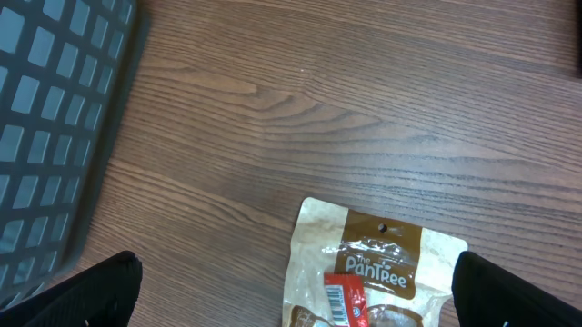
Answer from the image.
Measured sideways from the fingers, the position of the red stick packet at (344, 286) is 0.047 m right.
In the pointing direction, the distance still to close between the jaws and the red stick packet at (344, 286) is 0.117 m.
